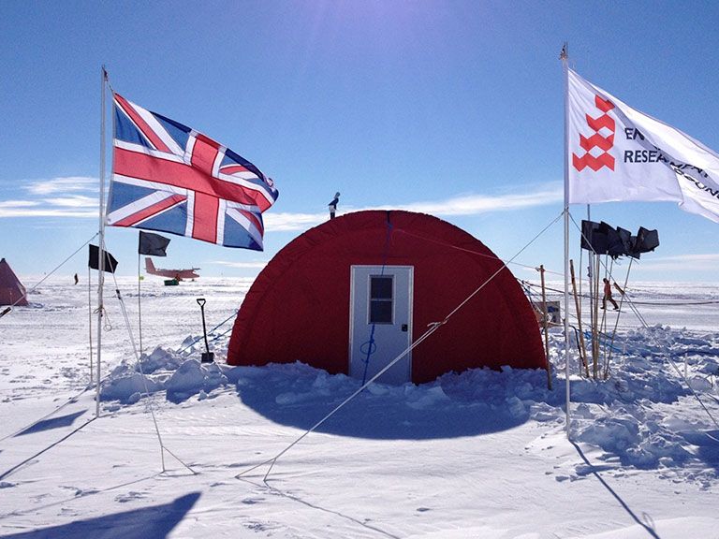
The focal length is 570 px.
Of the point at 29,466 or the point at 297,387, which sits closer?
the point at 29,466

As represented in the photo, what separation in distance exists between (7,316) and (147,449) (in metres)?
19.3

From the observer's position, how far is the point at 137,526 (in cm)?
388

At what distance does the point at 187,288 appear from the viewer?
2217 inches

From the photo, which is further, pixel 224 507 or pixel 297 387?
pixel 297 387

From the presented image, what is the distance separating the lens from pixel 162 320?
77.0 feet

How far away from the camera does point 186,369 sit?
28.5 feet

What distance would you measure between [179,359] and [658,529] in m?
8.10

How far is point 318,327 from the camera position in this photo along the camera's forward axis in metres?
9.81

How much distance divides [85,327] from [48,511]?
17051 millimetres

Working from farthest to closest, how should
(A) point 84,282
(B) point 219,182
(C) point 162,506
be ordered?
(A) point 84,282, (B) point 219,182, (C) point 162,506

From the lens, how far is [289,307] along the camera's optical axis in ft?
32.3

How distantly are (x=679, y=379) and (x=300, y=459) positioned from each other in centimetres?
759

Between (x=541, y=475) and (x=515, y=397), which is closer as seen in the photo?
(x=541, y=475)

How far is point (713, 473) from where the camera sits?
16.3 ft

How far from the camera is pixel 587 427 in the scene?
239 inches

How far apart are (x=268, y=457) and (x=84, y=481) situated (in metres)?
1.62

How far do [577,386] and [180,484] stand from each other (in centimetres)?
590

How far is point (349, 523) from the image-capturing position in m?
3.97

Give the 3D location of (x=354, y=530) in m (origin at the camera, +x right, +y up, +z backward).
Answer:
(-0.04, -1.76, -3.87)

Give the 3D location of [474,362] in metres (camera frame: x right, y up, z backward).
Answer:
(1.95, -1.59, -9.77)

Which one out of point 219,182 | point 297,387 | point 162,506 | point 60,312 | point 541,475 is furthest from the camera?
point 60,312

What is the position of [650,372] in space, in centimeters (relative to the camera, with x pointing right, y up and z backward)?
(527, -188, -1041)
